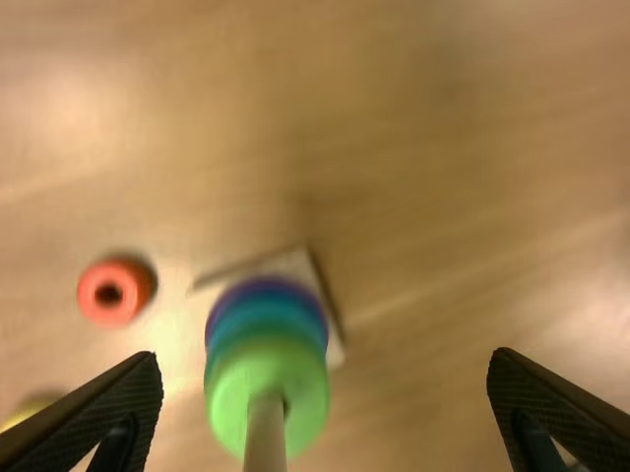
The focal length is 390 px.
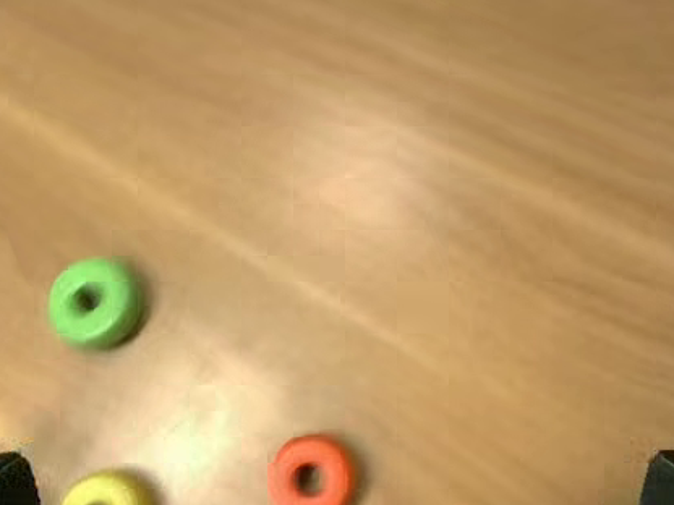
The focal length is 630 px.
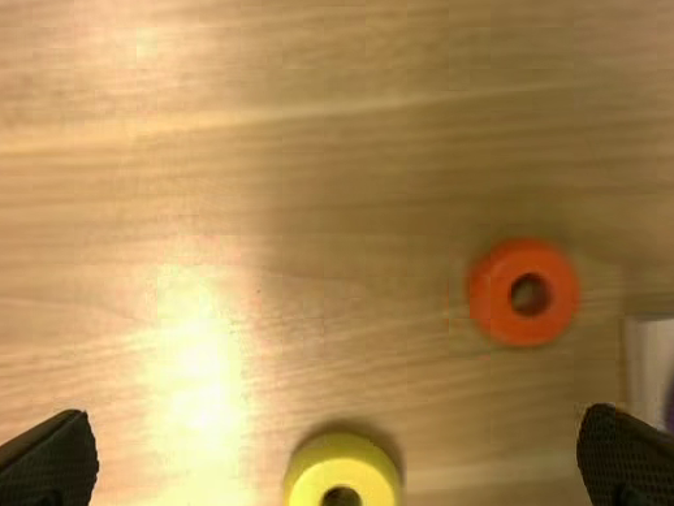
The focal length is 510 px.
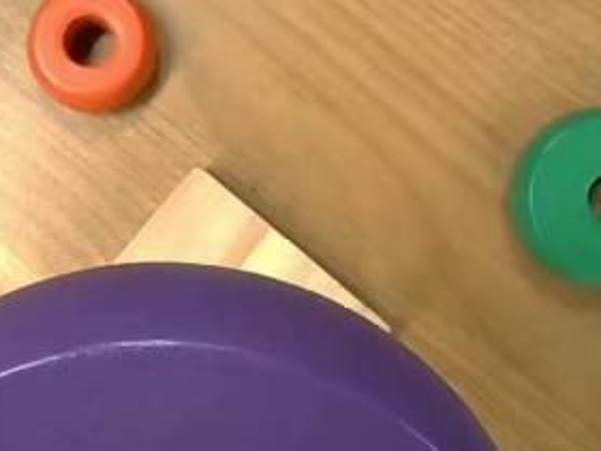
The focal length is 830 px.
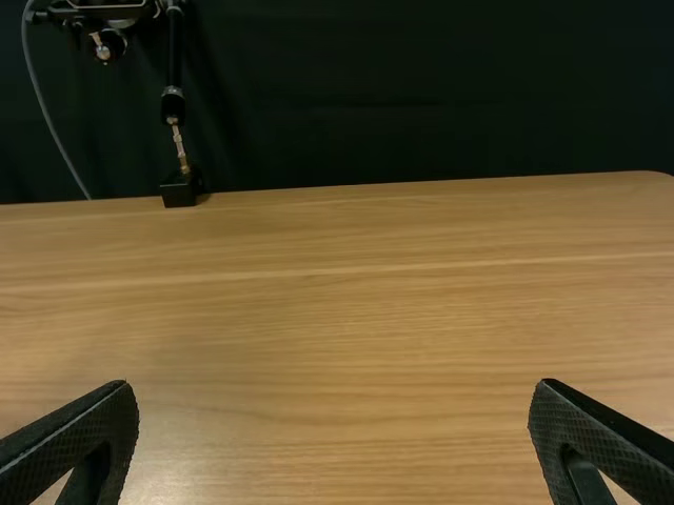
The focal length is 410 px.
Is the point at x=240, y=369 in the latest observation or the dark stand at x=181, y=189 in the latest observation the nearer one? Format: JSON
{"value": "point at x=240, y=369 in the latest observation"}
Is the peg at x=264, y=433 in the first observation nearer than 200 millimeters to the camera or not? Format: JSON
{"value": true}
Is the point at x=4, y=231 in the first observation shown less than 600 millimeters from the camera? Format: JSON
{"value": true}
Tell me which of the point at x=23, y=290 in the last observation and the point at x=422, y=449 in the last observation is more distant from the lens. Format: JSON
{"value": "point at x=23, y=290 in the last observation"}
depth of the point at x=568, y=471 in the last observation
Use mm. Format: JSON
{"value_mm": 80}
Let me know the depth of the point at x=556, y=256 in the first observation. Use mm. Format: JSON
{"value_mm": 300}
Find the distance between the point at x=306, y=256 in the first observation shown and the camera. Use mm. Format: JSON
{"value_mm": 255}
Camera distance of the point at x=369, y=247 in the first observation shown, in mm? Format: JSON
{"value_mm": 279}
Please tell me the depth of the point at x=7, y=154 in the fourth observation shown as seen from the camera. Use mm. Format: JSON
{"value_mm": 282}
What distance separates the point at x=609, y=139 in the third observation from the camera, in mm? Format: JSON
{"value_mm": 211}
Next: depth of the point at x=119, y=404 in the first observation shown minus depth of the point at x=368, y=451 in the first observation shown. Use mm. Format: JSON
{"value_mm": -230}
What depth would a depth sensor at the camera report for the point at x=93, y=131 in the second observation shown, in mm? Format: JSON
{"value_mm": 400}
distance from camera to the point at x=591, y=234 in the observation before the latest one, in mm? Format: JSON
{"value_mm": 282}
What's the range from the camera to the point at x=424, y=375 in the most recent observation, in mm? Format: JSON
{"value_mm": 295}
